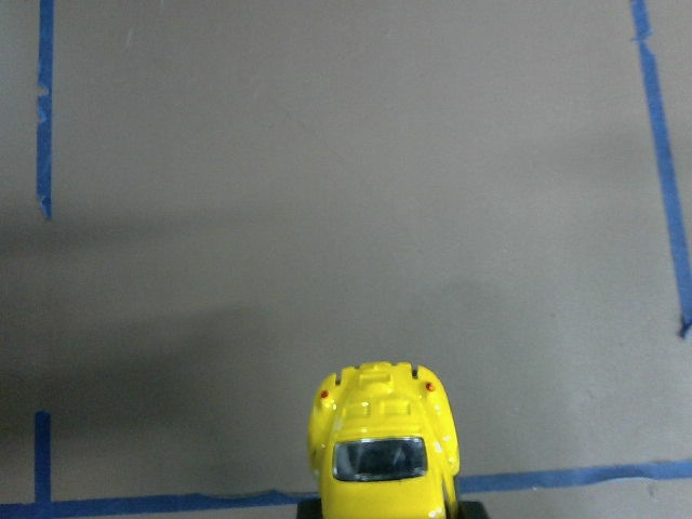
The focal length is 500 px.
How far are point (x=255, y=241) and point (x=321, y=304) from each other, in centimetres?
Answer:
about 6.1 centimetres
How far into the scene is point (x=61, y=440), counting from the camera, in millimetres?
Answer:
about 315 millimetres
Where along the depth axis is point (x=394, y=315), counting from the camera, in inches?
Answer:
about 12.7 inches
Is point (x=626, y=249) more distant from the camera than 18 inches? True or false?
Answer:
false
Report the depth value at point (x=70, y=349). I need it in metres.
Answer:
about 0.322 metres
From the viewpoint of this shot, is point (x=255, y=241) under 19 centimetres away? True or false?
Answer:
false
